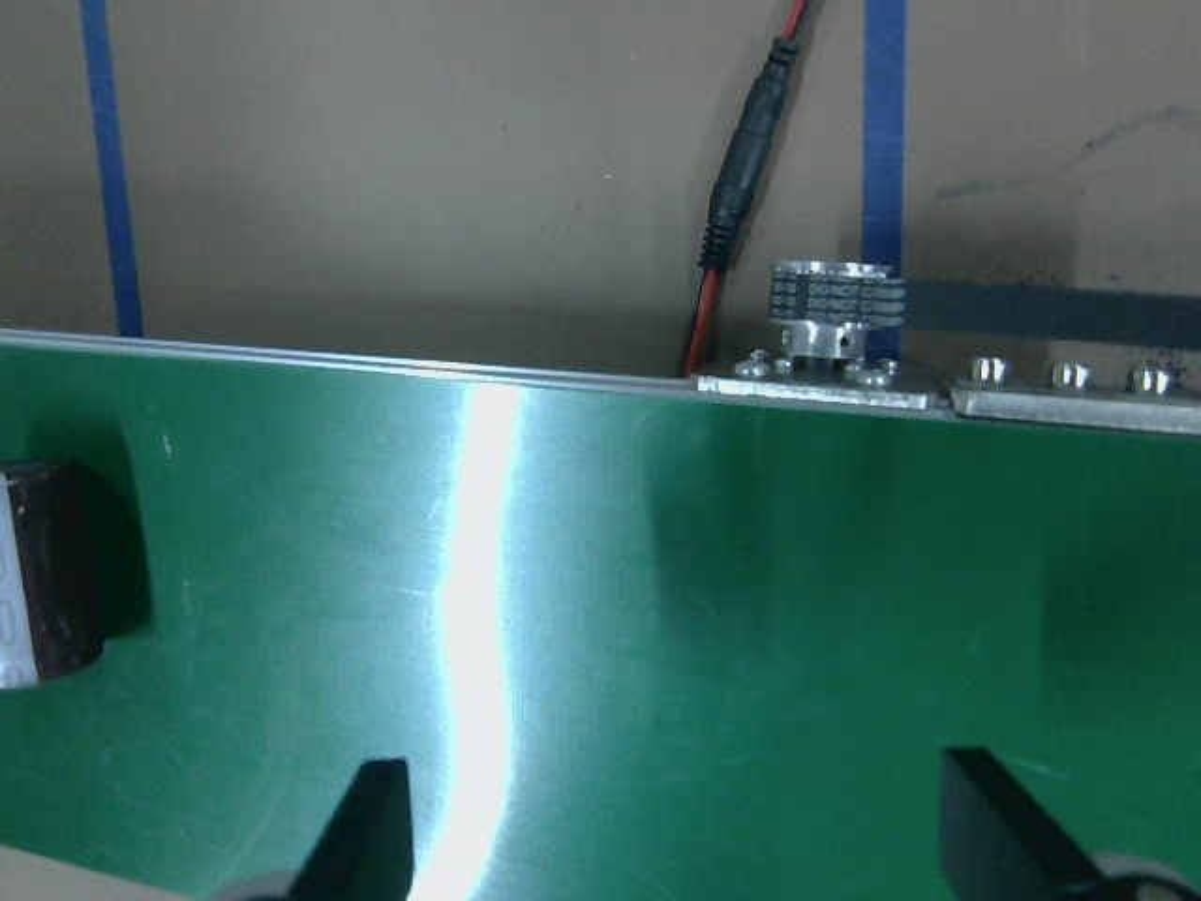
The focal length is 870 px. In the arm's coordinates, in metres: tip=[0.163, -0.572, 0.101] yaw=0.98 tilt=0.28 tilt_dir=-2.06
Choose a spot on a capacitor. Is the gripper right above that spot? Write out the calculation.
Capacitor: at (51, 618)
Spot straight below the gripper: (701, 698)
Offset right in the picture ~ -0.159 m
Offset up in the picture ~ 0.013 m
Picture right, in the arm's axes = (cos(yaw), sin(yaw)) = (cos(0.98), sin(0.98)) = (0.557, 0.830)
Picture up, in the arm's axes = (-sin(yaw), cos(yaw)) = (-0.830, 0.557)
Move = offset right * picture right + offset up * picture up = -0.159 * (0.557, 0.830) + 0.013 * (-0.830, 0.557) = (-0.099, -0.125) m
New position = tip + move = (0.163, -0.572) + (-0.099, -0.125) = (0.064, -0.697) m
Distance to move = sqrt((-0.099)**2 + (-0.125)**2) = 0.159 m
Lined up (within 0.02 m)? 0.159 >= 0.02, so no
